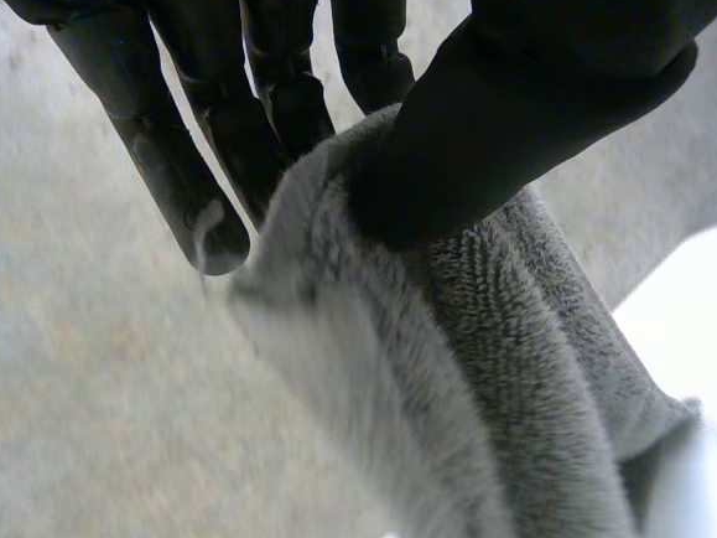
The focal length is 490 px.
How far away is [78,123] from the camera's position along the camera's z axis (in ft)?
1.976

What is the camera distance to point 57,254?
57.2cm

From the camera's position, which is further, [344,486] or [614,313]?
[614,313]

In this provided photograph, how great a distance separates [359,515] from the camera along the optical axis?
25.21 inches

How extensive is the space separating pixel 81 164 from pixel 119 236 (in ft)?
0.336

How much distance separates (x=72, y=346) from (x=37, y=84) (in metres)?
0.330

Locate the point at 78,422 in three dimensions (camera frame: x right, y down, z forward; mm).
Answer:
(-324, 177, 553)

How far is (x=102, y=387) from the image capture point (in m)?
0.566

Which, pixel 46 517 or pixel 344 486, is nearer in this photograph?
pixel 46 517

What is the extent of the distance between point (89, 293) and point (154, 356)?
0.354 ft

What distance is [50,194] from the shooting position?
57.9 cm

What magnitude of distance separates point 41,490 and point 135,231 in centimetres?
31.2

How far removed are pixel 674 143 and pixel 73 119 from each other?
103.9cm

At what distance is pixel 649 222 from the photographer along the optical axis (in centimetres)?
89.6

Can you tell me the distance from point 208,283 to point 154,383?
5.46 inches

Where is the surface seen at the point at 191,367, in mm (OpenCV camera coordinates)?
(-209, 123, 602)

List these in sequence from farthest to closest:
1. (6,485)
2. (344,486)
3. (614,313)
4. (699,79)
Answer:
(699,79)
(614,313)
(344,486)
(6,485)

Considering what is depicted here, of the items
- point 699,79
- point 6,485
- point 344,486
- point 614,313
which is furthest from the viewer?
point 699,79

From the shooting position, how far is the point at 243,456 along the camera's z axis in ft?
1.984

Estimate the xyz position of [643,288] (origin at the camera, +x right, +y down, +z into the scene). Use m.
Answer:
(0.490, 0.033, 0.841)

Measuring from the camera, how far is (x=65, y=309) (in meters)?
0.565

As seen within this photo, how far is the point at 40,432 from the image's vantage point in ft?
1.769
